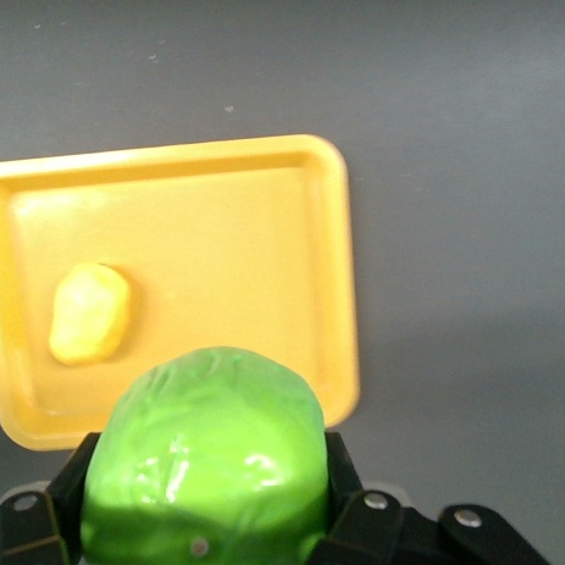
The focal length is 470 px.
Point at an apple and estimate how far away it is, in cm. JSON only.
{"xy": [201, 467], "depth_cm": 11.1}
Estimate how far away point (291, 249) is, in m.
0.436
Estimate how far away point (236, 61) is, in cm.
41.6
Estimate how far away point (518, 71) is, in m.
0.419
